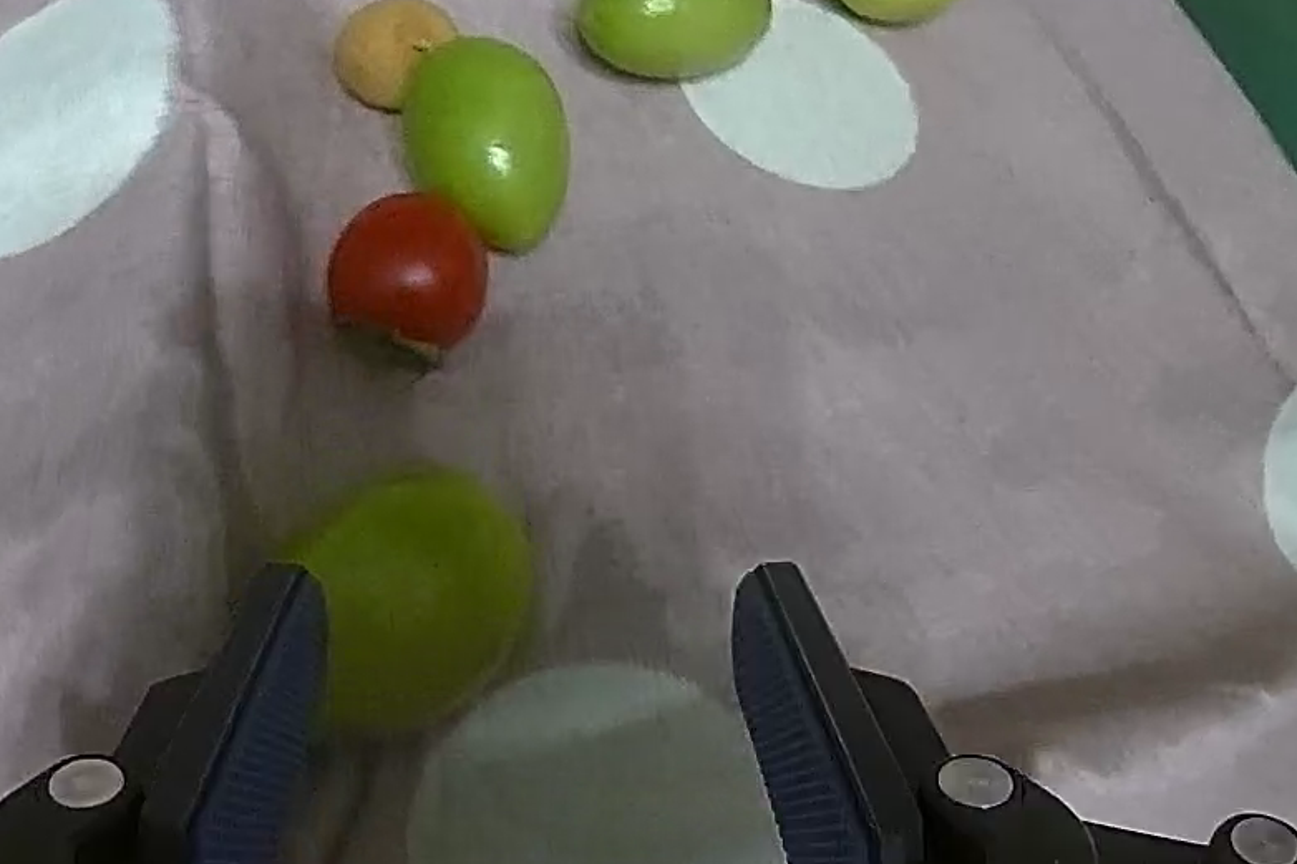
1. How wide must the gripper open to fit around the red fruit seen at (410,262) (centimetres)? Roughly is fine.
about 3 centimetres
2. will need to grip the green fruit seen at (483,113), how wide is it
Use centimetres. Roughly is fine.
about 3 centimetres
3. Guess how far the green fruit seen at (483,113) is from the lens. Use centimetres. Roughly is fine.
about 20 centimetres
